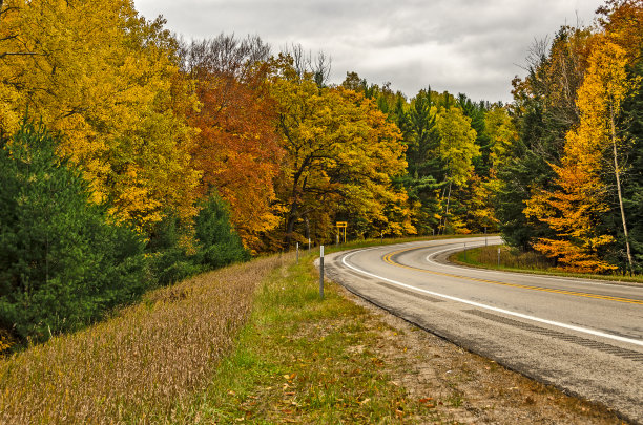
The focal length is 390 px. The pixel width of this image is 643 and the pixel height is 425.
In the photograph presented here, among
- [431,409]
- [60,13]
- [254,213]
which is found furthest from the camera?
[254,213]

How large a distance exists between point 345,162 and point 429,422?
92.1ft

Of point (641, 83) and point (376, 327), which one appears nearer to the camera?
point (376, 327)

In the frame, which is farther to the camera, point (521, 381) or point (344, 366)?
point (344, 366)

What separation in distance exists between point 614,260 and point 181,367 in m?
19.7

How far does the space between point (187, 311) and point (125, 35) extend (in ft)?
47.9

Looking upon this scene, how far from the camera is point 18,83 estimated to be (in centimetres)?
1077

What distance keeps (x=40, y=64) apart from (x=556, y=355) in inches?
532

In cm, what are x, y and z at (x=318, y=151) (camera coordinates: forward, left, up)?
(3111, 21, 492)

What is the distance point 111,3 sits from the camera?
1471 centimetres

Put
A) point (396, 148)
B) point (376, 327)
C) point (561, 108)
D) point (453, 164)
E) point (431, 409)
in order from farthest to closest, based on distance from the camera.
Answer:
1. point (453, 164)
2. point (396, 148)
3. point (561, 108)
4. point (376, 327)
5. point (431, 409)

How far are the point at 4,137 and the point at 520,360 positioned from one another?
1226cm

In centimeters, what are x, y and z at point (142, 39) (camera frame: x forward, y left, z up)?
(1741, 809, 783)

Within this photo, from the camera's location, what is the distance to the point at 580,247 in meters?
18.7

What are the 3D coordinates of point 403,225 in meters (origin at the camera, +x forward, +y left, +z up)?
(45.94, -9.83, -1.50)

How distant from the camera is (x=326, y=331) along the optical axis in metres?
6.91

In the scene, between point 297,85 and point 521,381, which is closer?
point 521,381

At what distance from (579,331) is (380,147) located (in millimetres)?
31170

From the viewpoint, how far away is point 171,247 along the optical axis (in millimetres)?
17984

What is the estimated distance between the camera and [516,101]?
31906mm

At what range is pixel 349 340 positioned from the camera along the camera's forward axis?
616 centimetres

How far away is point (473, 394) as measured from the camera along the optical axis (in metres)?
3.94

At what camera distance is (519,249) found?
24.9m
